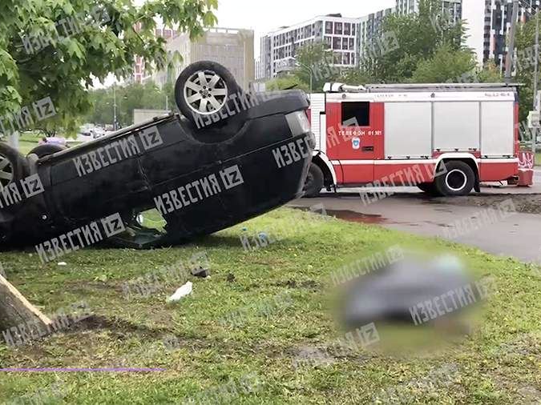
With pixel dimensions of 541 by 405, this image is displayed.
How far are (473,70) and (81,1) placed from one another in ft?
148

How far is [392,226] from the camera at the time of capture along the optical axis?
11725 millimetres

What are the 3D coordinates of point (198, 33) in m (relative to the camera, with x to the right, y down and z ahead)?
(-0.82, -1.93, 7.62)

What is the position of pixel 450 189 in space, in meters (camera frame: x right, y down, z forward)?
(4.47, -0.33, 16.45)

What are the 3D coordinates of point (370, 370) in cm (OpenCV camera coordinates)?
(66, 111, 439)

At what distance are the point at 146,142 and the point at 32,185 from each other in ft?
4.97

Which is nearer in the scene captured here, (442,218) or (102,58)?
(102,58)

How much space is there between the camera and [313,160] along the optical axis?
16029mm

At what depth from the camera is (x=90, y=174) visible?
8398 mm

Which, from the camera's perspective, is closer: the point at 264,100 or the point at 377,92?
the point at 264,100

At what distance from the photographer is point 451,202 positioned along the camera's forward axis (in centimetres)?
1544

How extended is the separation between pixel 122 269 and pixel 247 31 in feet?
141

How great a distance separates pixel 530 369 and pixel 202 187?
498 centimetres

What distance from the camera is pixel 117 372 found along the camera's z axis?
4.42 metres

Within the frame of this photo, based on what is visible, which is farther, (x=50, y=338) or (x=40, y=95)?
(x=40, y=95)

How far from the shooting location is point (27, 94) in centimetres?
699

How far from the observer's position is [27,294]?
6623 mm

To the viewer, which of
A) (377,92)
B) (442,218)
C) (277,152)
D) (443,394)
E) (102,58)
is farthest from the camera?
(377,92)

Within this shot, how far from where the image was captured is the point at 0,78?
16.5 feet

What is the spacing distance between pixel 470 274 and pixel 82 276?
4.10 metres

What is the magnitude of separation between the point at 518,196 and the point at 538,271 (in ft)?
29.6

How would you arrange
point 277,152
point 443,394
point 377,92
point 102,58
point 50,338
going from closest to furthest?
point 443,394
point 50,338
point 102,58
point 277,152
point 377,92

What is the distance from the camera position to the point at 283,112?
8327 mm
